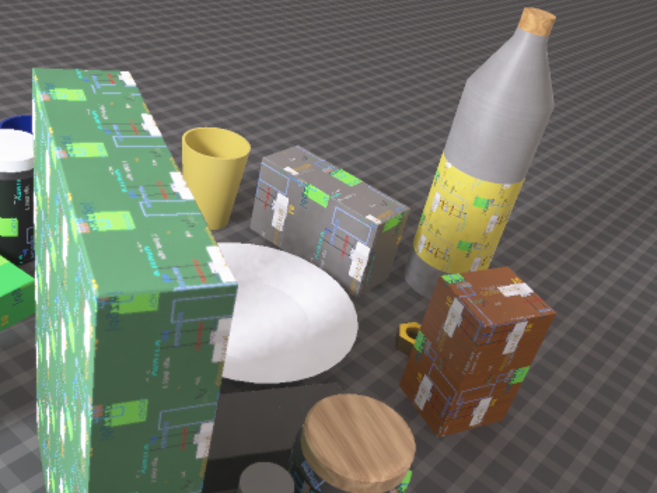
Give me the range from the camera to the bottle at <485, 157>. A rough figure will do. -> The distance between the lens and the bottle at <485, 157> is 0.73m.
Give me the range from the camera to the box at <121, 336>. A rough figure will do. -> The distance between the lens and the box at <121, 336> is 0.27m.
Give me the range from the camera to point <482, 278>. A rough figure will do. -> The distance between the lens and point <482, 278> is 0.63m.
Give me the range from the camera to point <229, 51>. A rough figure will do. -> The distance between the lens and point <229, 51> is 1.33m.
